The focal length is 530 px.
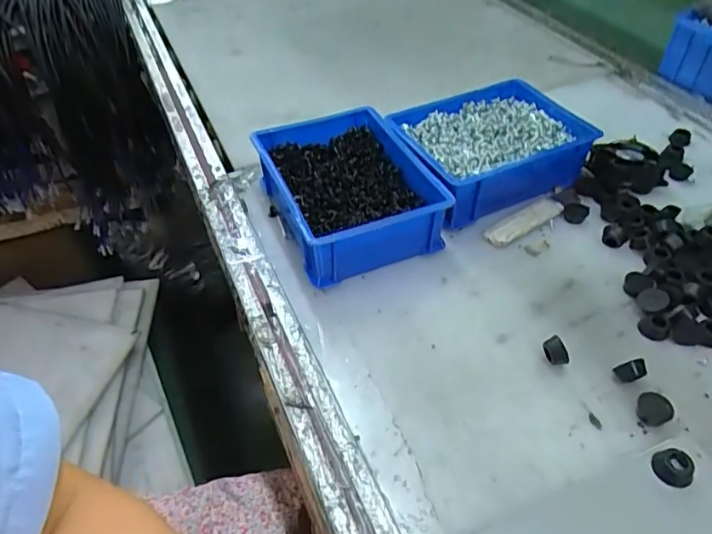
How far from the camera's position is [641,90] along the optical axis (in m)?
0.76

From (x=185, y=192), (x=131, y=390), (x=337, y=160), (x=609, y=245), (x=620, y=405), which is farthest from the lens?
(x=185, y=192)

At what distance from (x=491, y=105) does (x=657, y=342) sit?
13.13 inches

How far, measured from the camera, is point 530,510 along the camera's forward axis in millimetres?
358

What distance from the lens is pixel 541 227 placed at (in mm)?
555

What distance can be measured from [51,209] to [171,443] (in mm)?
571

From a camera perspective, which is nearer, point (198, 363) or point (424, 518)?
point (424, 518)

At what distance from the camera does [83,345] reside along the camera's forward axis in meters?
1.11

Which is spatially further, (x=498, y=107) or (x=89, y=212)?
(x=89, y=212)

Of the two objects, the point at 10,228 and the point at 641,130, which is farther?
the point at 10,228

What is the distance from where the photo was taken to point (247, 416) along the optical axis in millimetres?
1355

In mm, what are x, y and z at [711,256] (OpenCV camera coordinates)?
(331, -9, 491)

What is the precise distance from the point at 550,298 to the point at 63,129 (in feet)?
2.96

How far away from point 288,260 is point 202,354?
91.9 cm

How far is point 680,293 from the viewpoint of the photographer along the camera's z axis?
0.46m

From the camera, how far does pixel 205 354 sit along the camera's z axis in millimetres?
1359

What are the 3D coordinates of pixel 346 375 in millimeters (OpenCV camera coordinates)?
(-8, 89, 438)

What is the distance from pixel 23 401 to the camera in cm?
25.9

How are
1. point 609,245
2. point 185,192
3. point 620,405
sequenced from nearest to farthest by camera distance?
point 620,405, point 609,245, point 185,192

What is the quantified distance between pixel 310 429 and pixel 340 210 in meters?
0.22

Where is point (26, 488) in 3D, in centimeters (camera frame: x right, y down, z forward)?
(-15.1, 10.2, 24.4)

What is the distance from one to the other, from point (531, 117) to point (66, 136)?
83.3cm

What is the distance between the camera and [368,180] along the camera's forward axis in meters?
0.57
